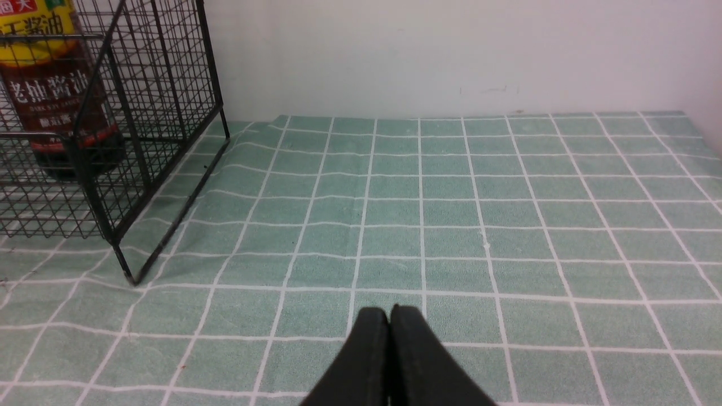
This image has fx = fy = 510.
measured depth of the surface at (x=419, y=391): 0.079 m
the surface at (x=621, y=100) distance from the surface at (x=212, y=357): 0.488 m
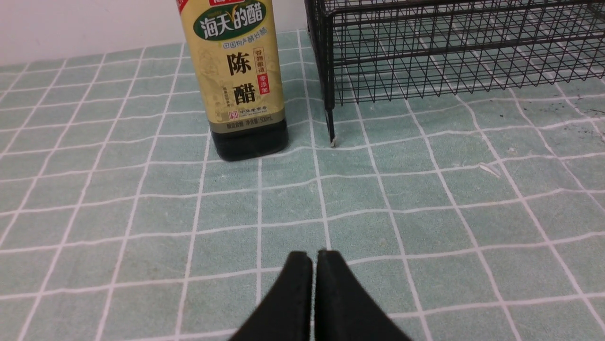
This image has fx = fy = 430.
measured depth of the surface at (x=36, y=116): 0.443 m
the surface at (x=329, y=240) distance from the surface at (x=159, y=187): 0.149 m
